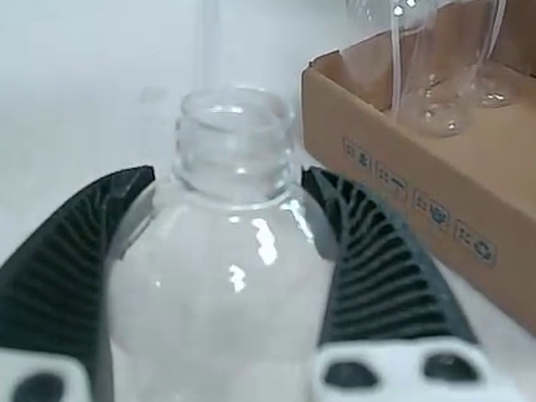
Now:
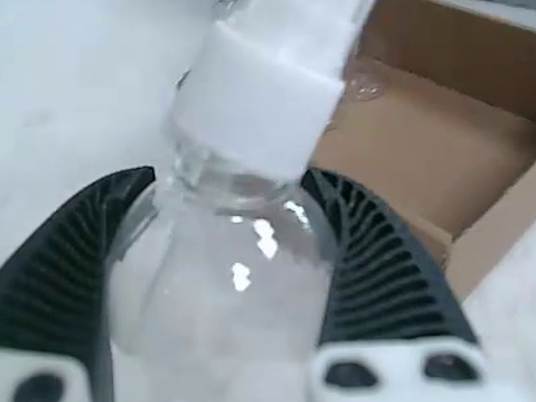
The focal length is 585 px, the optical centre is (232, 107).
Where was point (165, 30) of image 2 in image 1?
[278, 20]
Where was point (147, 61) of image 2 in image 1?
[260, 50]
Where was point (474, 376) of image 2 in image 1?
on the gripper
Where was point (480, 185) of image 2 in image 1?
out of view
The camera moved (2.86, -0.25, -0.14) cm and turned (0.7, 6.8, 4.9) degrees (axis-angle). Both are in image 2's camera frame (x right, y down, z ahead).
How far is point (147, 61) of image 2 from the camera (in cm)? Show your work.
In image 1: (260, 50)
Lens distortion: small
Corrected for the turn = (260, 50) rotated by (-0.7, -6.8, -4.9) degrees = (186, 58)
Disparity in x = 186 - 147 = 39 px
Pixels from centre = 186 - 232 = -46 px
Depth = (focal length × move right - pixels from centre × move ahead) / disparity = (585 × 2.86 - (-46) × (-0.14)) / 39 = (1673.1 - 6.44) / 39 = 1666.66 / 39 = 42.7 cm
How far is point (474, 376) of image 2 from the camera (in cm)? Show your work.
In image 1: it moves with the camera, so can't triangulate
Depth by eye ≈ 7.5 cm
